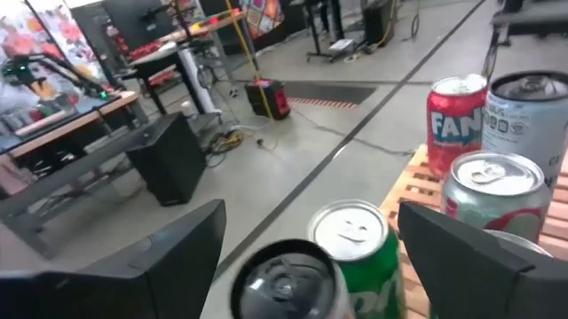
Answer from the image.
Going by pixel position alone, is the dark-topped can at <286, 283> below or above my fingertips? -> The dark-topped can at <286, 283> appears below the fingertips in the frame.
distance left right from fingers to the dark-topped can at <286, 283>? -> Looks like 1.0 cm to the left.
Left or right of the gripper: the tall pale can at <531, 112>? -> I'd say right.
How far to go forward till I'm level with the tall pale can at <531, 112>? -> About 10.7 cm, forward only.
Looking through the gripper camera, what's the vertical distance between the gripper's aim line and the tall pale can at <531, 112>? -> Estimate: 2.0 cm up.
